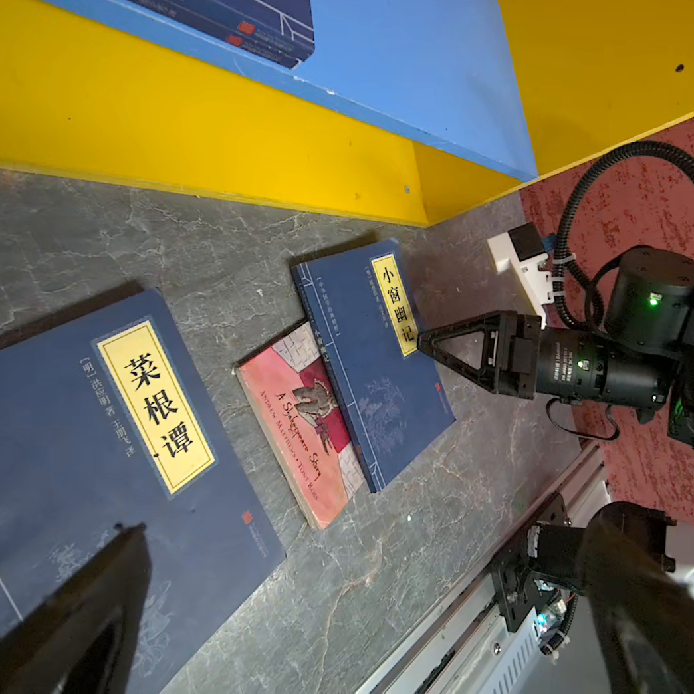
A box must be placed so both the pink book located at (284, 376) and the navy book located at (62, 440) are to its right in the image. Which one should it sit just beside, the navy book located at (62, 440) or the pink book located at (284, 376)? the navy book
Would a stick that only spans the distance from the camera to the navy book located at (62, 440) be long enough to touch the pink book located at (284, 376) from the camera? no
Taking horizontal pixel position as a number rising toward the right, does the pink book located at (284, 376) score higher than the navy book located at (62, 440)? yes
